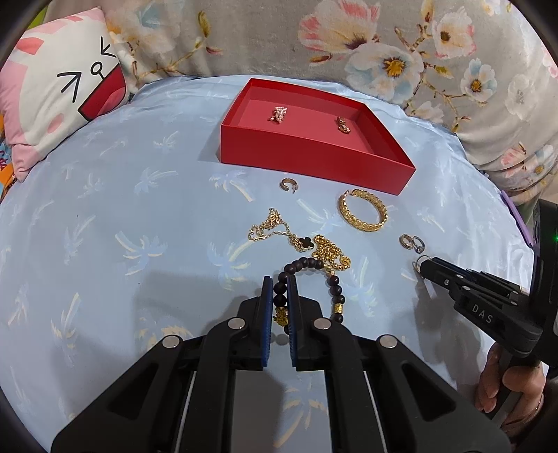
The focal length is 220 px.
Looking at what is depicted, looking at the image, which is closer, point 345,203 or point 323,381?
point 323,381

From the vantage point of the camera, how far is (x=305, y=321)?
78 millimetres

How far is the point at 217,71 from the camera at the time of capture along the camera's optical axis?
1.366ft

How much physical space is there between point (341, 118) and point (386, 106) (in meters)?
0.230

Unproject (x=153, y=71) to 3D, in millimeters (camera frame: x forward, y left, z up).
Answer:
(375, 325, 401)

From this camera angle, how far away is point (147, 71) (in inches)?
14.49

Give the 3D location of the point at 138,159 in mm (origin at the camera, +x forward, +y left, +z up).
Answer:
(218, 175, 83)

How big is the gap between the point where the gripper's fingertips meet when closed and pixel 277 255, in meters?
0.042

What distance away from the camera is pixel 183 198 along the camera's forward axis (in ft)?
0.627

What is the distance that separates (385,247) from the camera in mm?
199

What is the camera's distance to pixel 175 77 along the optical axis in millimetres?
396

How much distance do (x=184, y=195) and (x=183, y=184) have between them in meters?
0.018

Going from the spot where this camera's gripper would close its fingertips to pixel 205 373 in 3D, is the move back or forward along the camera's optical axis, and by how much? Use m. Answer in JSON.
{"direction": "back", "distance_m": 0.083}

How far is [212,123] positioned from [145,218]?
205mm

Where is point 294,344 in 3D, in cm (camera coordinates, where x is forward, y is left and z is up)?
(6.7, -0.5, -4.1)

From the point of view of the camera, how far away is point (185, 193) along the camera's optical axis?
0.196 m

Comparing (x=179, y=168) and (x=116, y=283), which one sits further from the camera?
(x=179, y=168)

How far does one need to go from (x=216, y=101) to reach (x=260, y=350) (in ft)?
1.358

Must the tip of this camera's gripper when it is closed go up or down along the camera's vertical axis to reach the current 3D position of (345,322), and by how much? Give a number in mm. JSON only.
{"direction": "down", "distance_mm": 37}

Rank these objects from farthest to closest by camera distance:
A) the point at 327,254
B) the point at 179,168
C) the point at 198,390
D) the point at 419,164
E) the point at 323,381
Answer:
the point at 419,164 → the point at 179,168 → the point at 327,254 → the point at 323,381 → the point at 198,390

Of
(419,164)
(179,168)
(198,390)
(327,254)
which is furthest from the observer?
(419,164)

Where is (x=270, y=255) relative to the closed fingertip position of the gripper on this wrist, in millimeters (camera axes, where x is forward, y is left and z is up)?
(40, 7, 11)

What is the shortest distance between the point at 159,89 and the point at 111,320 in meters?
0.489

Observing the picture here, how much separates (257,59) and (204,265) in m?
0.499

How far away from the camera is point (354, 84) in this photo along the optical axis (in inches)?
18.11

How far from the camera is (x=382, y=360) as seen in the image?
0.169 feet

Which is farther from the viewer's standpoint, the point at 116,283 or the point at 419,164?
the point at 419,164
